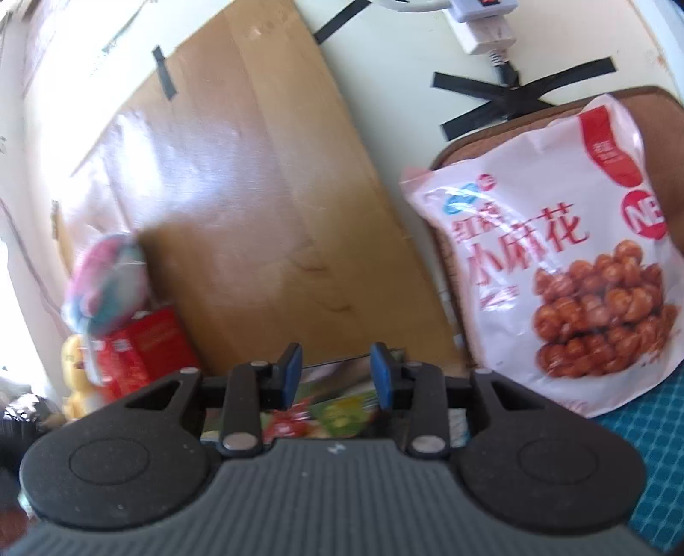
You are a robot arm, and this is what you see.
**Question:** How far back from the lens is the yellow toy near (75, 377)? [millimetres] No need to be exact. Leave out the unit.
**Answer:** 426

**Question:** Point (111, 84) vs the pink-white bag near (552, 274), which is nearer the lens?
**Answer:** pink-white bag near (552, 274)

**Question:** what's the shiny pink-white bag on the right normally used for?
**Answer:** holding packaged snacks

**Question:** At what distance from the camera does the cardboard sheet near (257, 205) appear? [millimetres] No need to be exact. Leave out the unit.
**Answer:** 335

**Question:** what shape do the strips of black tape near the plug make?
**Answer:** they cross over each other in a rough x or star shape.

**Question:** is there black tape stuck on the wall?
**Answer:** yes, there is

